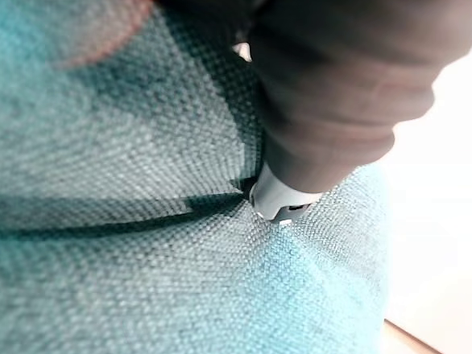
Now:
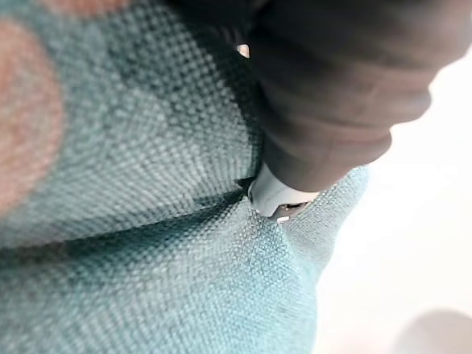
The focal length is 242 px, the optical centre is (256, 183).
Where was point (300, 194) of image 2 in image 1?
moved
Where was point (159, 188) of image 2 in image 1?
moved
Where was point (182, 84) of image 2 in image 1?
moved
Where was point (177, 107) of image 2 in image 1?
moved
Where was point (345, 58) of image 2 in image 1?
on the gripper
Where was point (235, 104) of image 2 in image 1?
moved
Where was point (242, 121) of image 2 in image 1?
moved
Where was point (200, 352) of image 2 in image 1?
out of view
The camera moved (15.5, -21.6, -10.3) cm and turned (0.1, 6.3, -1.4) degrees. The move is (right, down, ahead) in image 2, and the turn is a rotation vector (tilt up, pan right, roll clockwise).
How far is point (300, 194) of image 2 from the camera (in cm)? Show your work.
In image 1: it moved, so can't triangulate
Depth by eye ≈ 8.4 cm
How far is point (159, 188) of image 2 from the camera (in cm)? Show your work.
In image 1: it moved, so can't triangulate
Depth by eye ≈ 7.5 cm
